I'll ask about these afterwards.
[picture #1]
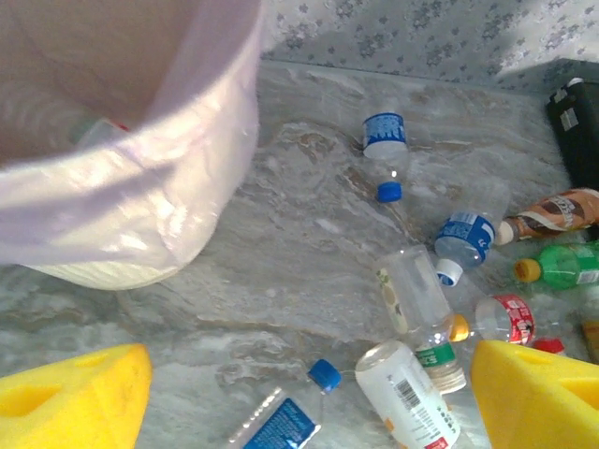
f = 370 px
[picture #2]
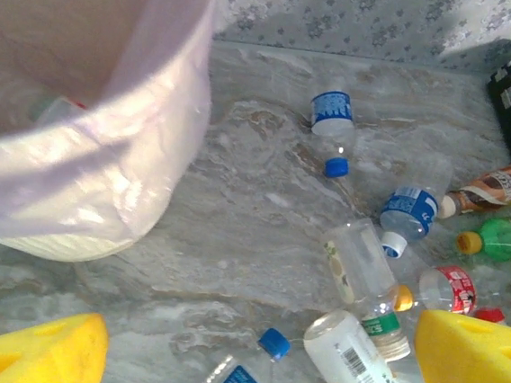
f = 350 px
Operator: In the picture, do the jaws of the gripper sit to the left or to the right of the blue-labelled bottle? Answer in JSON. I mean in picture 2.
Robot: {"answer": "left"}
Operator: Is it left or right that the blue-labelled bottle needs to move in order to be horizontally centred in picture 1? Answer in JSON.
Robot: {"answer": "left"}
